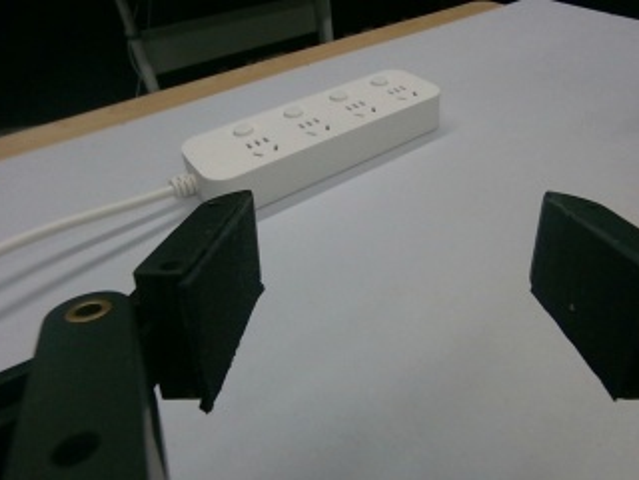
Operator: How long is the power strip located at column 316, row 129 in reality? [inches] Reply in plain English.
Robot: Lengthwise, the power strip located at column 316, row 129 comes in at around 7.8 inches.
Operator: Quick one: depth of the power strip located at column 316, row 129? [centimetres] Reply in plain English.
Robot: Seen from the camera, the power strip located at column 316, row 129 lies at a depth of 31.5 centimetres.
